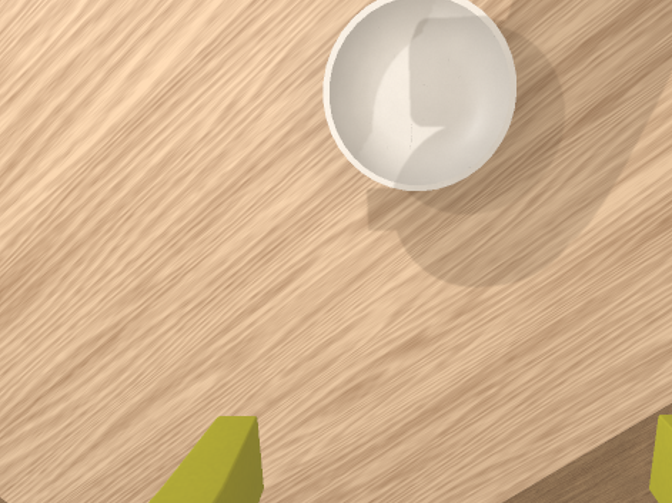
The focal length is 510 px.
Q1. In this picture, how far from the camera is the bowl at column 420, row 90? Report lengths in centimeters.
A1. 26.1 cm.

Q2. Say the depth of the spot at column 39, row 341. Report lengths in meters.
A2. 0.334 m.

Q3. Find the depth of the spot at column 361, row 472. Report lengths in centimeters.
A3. 34.5 cm.

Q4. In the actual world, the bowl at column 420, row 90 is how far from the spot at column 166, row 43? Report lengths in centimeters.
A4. 13.2 cm.

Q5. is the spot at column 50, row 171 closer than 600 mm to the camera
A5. Yes.

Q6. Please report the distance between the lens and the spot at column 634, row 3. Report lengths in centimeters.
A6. 24.1 cm.

